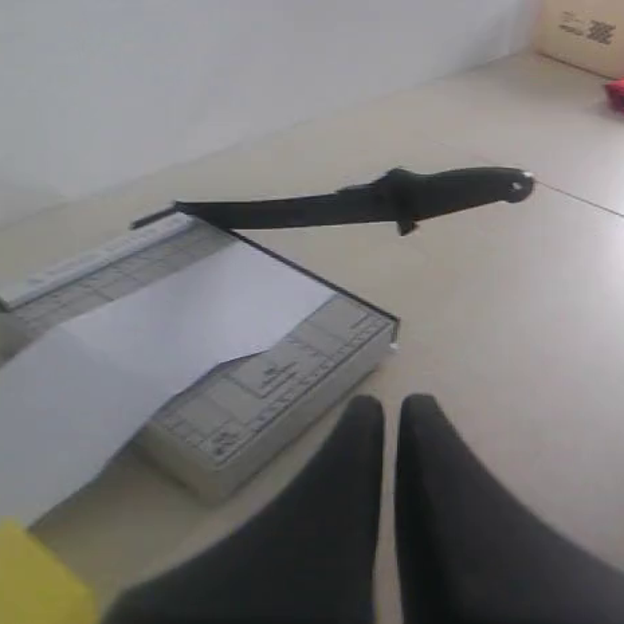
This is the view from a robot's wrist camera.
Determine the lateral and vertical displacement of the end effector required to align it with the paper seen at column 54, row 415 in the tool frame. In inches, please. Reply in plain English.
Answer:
Move the gripper 7.6 inches left and 5.1 inches down.
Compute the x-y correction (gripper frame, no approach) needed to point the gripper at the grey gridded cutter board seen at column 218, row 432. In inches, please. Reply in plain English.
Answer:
Shift 3.9 inches left and 5.5 inches down.
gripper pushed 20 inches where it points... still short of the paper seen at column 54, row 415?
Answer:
No
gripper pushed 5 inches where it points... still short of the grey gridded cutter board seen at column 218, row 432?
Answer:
Yes
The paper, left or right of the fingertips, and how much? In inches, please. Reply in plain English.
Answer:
My estimate is 7.6 inches left.
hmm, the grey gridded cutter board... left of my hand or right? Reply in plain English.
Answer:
Left, I think.
